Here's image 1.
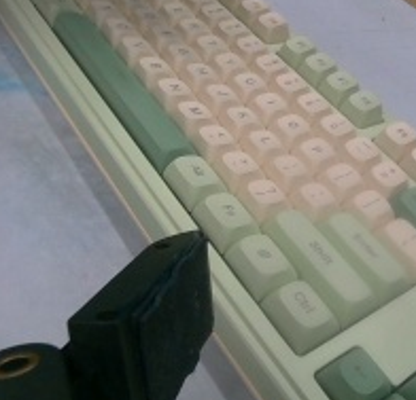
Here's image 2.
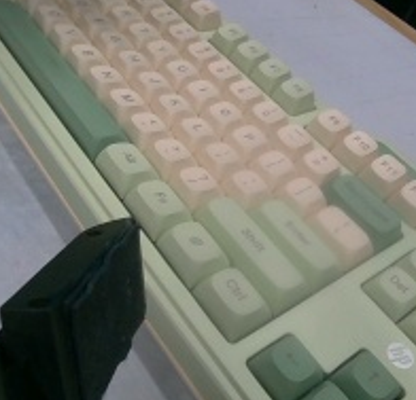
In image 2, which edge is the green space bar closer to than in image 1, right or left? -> left
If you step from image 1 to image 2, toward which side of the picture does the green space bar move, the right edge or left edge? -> left edge
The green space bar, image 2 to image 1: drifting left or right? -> right
